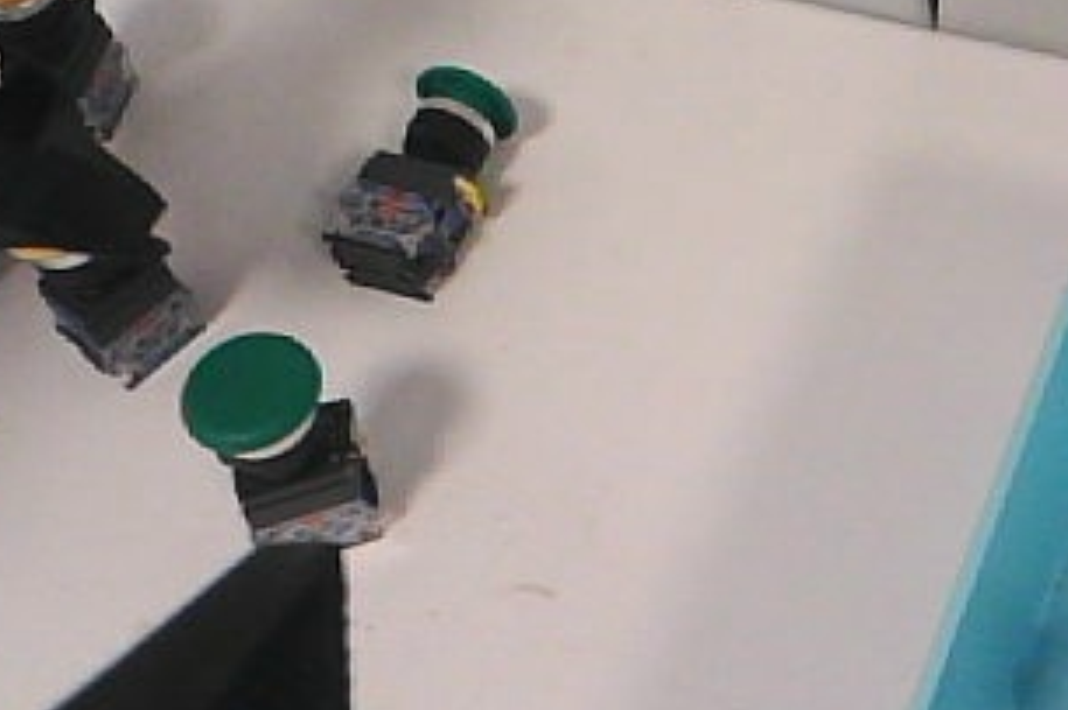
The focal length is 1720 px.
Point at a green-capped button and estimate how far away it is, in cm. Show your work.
Location: (253, 389)
Edge pixels: (202, 443), (301, 344)
Apparent span = sqrt((301 - 202)^2 + (443 - 344)^2) = 140 px
Physical span ≈ 3.8 cm
Depth = focal length * physical span / apparent span = 1720 * 3.8 / 140 = 46.7 cm
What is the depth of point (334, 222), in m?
0.577
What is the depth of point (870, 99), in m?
0.633
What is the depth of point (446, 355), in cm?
57.7
